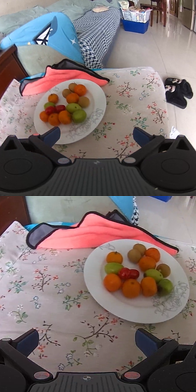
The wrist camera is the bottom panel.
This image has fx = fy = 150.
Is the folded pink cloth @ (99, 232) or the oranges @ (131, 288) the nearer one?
oranges
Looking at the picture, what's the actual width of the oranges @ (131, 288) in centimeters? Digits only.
3.2
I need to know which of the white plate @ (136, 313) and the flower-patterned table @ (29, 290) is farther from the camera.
flower-patterned table
